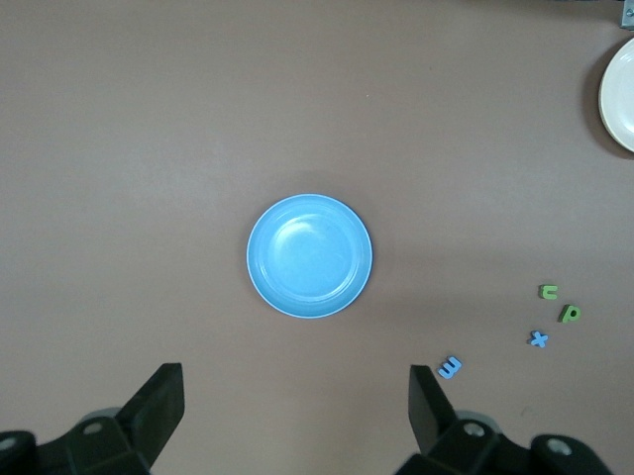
<question>the blue plate at (309, 249) how wide
In inches, please. Number only.</question>
<answer>7.8</answer>
<question>How far does the blue cross-shaped letter at (540, 338) lie from the point of view of this shot (inches)? Number only.</question>
<answer>25.5</answer>
<question>how far between the blue plate at (309, 249) and the blue cross-shaped letter at (540, 338)
In inches, please. Number only.</question>
<answer>16.6</answer>
